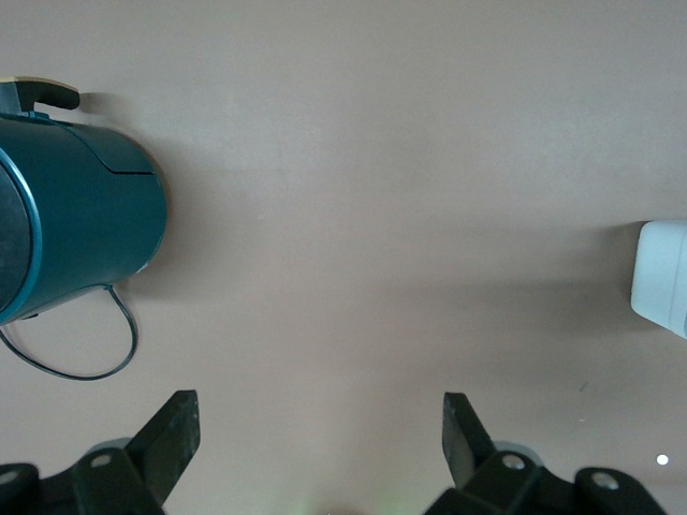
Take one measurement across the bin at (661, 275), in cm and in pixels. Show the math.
True size: about 14.2 cm
Edge pixels: (658, 221), (658, 324)
Size in pixels = 324 - 221 = 103 px
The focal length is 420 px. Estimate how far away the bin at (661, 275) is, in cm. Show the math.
Depth = focal length * true size / size in pixels = 420 * 14.2 / 103 = 57.9 cm
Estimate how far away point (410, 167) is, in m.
0.599
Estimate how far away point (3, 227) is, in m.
0.373
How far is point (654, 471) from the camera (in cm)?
68.2
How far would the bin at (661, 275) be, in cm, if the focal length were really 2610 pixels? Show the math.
Depth = focal length * true size / size in pixels = 2610 * 14.2 / 103 = 359.8 cm
